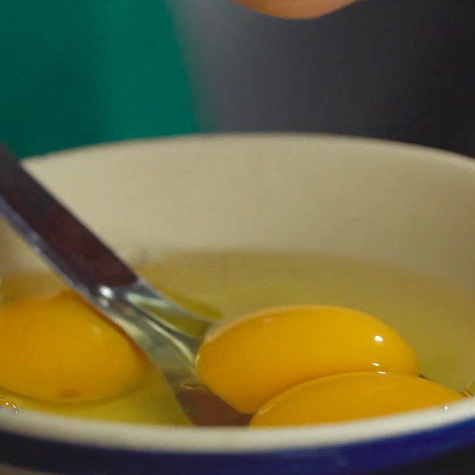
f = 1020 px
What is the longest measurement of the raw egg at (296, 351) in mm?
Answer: About 39 mm.
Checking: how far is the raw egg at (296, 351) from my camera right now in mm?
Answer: About 189 mm.
